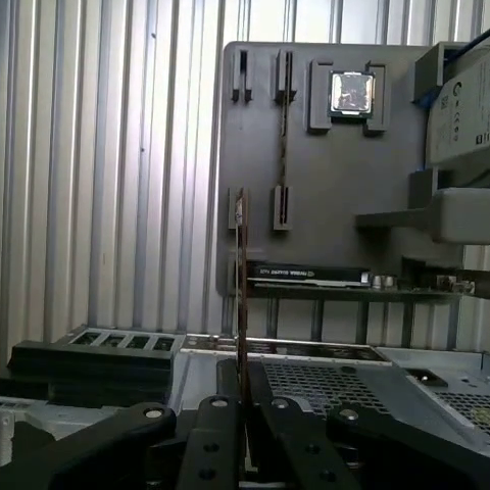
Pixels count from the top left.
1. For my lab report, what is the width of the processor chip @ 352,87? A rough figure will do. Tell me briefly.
The estimated width of the processor chip @ 352,87 is 3 cm.
